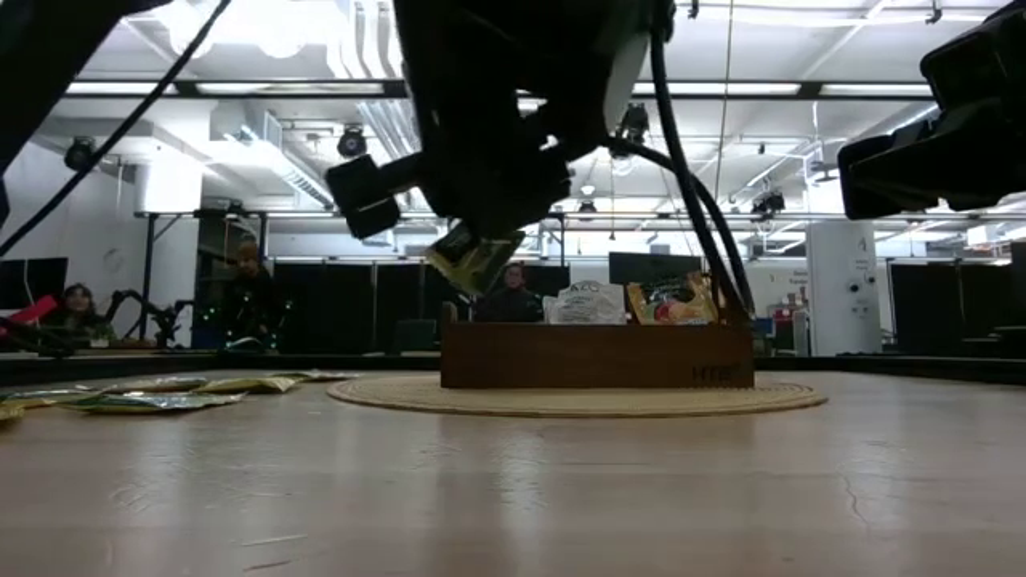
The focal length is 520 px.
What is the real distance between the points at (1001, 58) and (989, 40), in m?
0.013
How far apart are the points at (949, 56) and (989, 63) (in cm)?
2.4
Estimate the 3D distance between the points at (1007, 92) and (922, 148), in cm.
7.1
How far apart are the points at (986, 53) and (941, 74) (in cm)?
2.9
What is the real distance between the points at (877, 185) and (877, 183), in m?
0.002
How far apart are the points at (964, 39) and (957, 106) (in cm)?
4.6
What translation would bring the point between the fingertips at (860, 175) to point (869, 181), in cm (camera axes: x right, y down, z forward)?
0.3, 0.5, -0.5
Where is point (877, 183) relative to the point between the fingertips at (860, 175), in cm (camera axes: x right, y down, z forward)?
0.7, 0.6, -0.5
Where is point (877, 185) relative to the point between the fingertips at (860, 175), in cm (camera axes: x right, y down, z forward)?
0.8, 0.7, -0.4
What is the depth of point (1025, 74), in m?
0.322
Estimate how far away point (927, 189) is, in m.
0.321
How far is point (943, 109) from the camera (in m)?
0.366
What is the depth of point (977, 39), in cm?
32.8
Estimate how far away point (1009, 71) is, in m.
0.321
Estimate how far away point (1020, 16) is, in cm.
31.3
